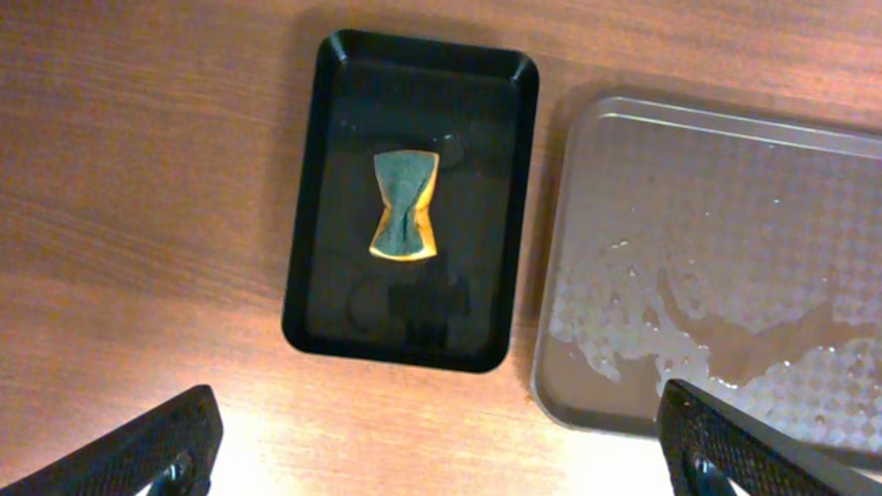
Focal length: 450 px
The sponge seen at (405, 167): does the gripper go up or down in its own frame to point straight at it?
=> Shift down.
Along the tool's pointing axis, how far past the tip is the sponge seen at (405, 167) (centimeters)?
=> Something like 30.0 centimeters.
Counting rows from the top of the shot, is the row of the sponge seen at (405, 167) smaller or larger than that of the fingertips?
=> The row number is smaller for the sponge seen at (405, 167).
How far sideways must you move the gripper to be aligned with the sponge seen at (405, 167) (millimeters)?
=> Should be 32 millimeters left.
